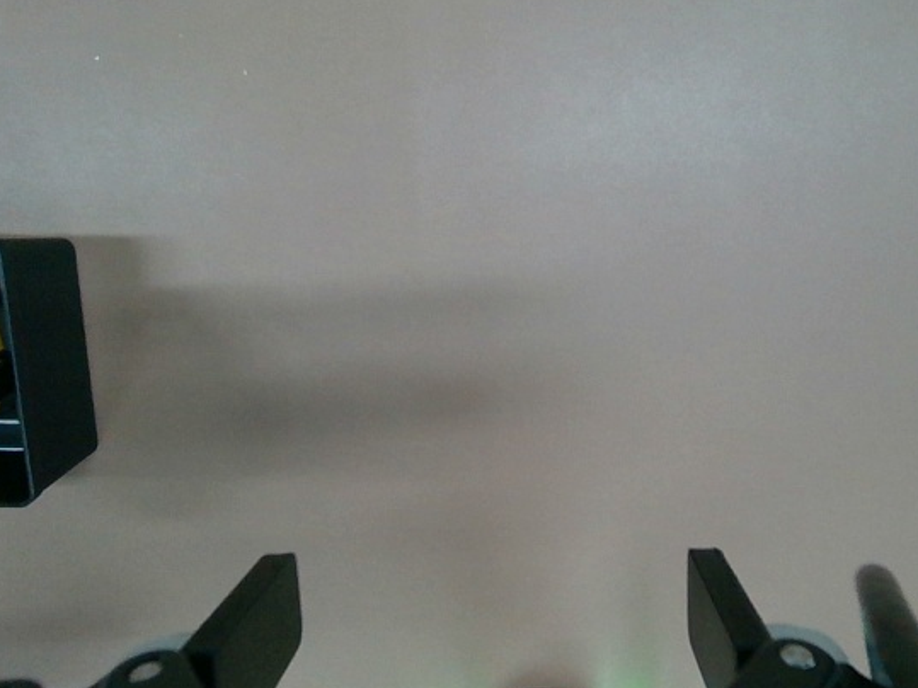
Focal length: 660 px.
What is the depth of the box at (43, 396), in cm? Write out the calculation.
Physical size ~ 22.8 cm
Edges: (43, 239), (43, 491)
Size in pixels = 491 - 239 = 252 px
Depth = focal length * physical size / size in pixels = 660 * 22.8 / 252 = 59.7 cm
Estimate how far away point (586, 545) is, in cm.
69.4
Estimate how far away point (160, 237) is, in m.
0.637
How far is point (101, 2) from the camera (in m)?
0.594
